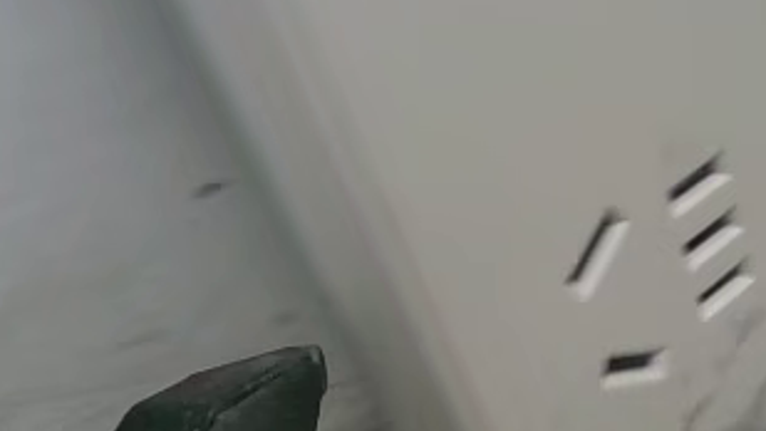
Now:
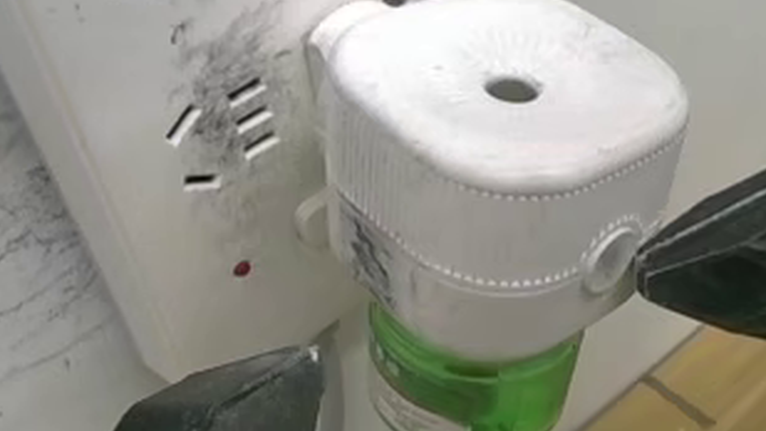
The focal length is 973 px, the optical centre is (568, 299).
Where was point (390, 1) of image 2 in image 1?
out of view
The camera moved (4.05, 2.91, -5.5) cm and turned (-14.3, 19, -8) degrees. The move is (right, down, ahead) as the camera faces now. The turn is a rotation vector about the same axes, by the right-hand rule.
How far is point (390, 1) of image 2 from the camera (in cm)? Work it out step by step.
Match in image 1: out of view, so can't triangulate
Depth ≈ 17.7 cm
